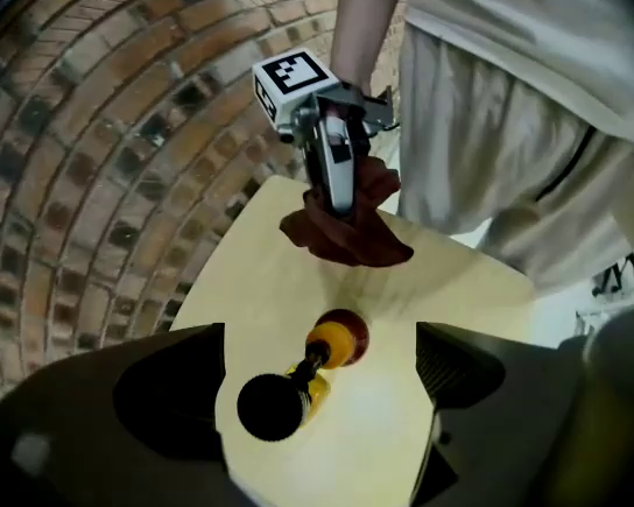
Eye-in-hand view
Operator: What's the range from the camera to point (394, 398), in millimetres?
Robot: 202
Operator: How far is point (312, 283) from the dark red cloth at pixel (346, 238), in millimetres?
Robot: 140
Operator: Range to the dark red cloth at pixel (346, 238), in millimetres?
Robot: 180
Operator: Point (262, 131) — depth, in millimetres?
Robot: 353
